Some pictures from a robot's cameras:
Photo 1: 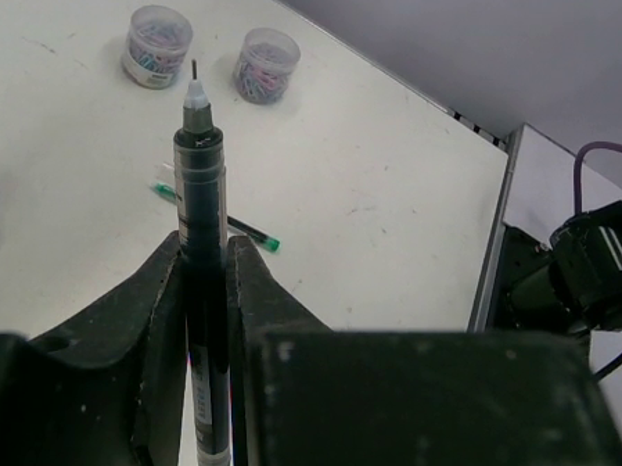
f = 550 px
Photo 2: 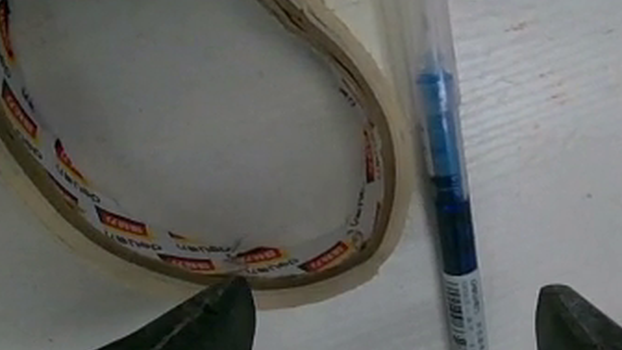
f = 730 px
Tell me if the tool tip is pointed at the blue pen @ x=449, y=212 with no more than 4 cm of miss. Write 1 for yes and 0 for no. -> 1
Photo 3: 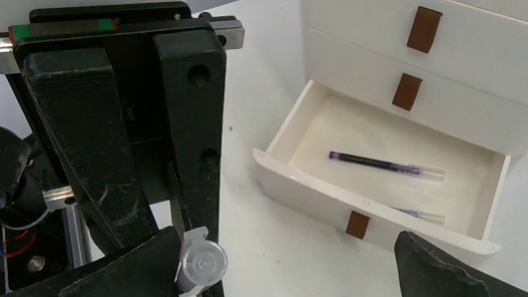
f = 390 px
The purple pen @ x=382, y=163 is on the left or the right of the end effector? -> Right
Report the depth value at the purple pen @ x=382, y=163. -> 48.5 cm
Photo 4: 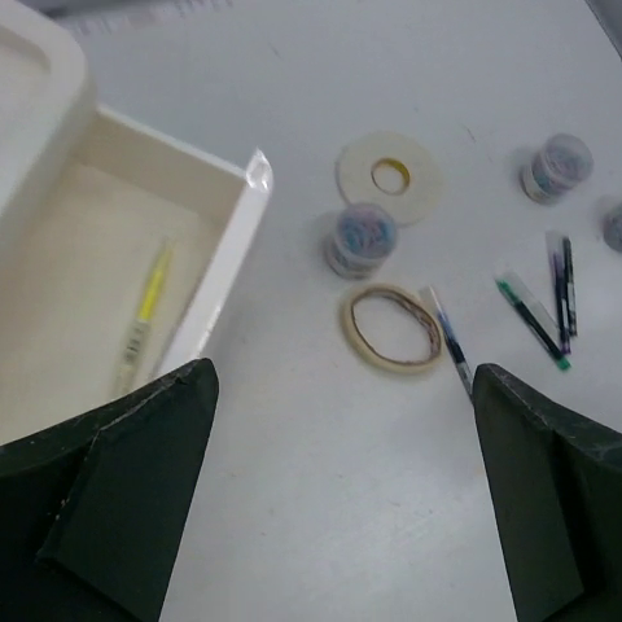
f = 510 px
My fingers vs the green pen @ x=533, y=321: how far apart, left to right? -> 18.4 cm right
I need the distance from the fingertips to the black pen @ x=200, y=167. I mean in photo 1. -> 5.3 cm
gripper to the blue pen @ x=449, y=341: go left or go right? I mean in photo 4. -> Right
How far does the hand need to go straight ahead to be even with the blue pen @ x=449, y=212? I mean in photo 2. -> 3.6 cm
